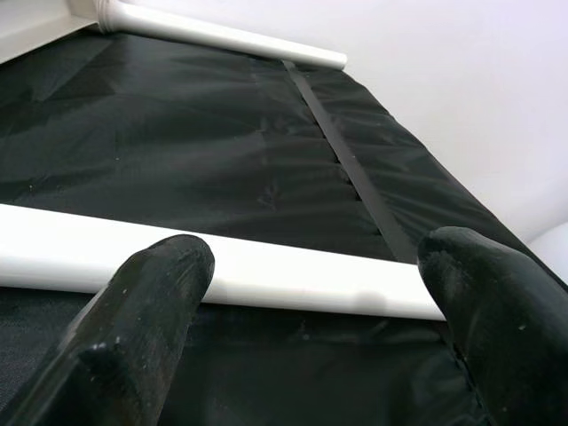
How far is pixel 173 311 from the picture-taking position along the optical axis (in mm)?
74

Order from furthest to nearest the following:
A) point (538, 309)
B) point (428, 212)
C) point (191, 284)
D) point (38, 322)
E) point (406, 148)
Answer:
1. point (406, 148)
2. point (428, 212)
3. point (38, 322)
4. point (191, 284)
5. point (538, 309)

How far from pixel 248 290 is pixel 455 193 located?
0.736ft

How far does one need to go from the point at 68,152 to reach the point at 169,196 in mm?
77

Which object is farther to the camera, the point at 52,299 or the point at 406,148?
the point at 406,148

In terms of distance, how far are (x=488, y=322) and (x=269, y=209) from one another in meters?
0.149

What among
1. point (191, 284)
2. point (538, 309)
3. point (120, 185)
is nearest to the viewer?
point (538, 309)

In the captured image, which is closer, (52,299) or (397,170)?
(52,299)

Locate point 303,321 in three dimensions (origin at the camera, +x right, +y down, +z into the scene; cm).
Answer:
(0.8, 4.4, 14.3)

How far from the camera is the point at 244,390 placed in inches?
4.82

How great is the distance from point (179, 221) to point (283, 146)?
0.133 metres

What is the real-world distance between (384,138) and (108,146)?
0.844ft

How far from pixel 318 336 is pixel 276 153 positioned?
0.540 feet

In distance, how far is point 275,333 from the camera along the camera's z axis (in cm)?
13.8

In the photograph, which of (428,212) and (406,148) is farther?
(406,148)

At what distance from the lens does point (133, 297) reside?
64 mm

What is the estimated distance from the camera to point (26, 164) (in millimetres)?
201

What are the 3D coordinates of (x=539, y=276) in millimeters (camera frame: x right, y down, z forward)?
(47, 12, 66)

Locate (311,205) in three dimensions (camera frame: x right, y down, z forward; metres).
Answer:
(0.017, -0.003, 0.223)

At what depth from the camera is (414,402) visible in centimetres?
13.6

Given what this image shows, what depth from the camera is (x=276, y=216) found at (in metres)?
0.205

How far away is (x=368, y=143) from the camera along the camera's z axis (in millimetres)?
343

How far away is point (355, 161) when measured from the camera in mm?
298
